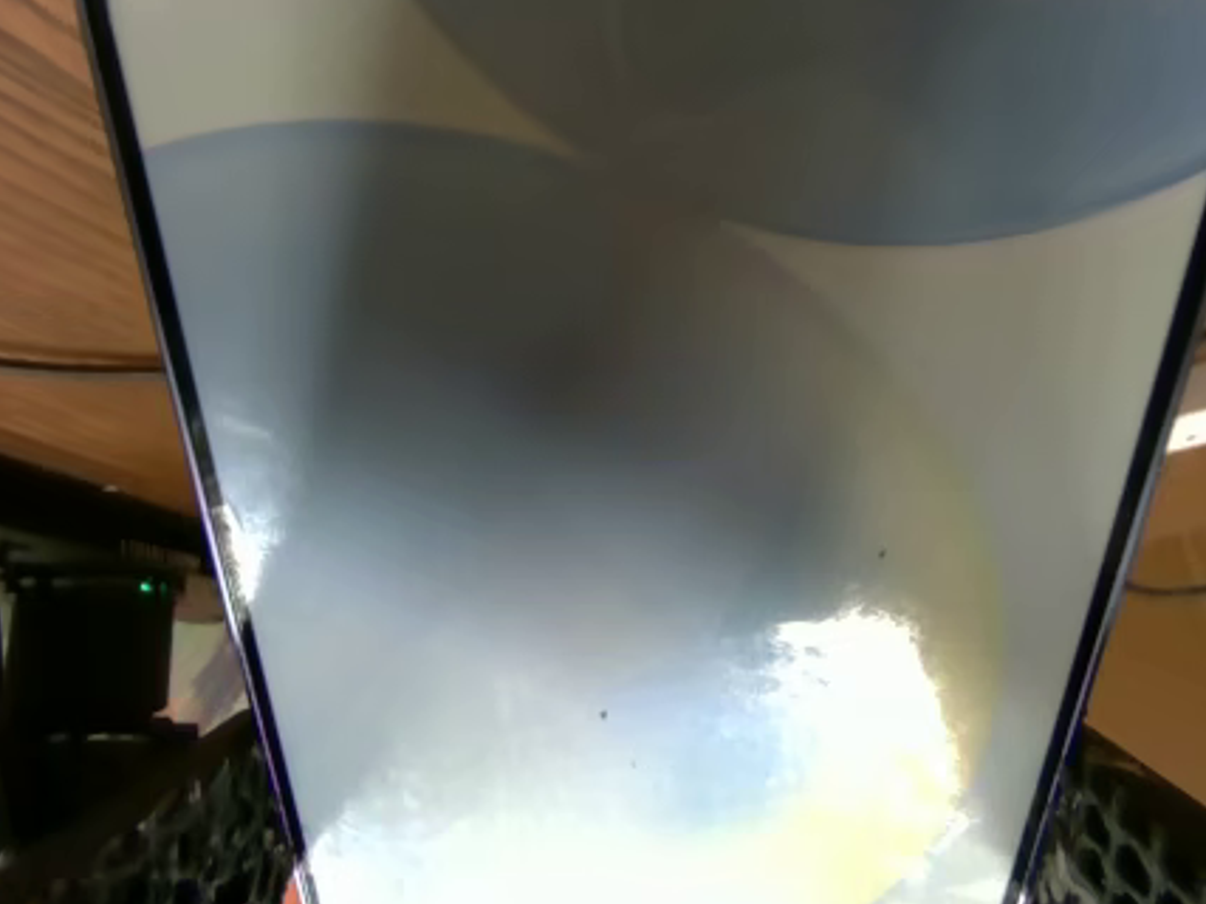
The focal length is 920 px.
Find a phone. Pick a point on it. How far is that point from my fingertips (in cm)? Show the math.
Where the fingertips would meet: at (668, 764), depth ≈ 9.5 cm
Phone: at (679, 235), depth ≈ 6.4 cm
Forward = object depth − fingertip depth = 6.4 − 9.5 = -3.1 cm
Right of the fingertips ≈ 0.1 cm
Down from the fingertips ≈ -4.8 cm
Straight-line distance = √(forward² + right² + down²) = √((-3.1)² + 0.1² + (-4.8)²) = 5.7 cm
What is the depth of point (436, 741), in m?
0.085
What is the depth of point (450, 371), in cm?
6.9
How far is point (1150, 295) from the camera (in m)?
0.065
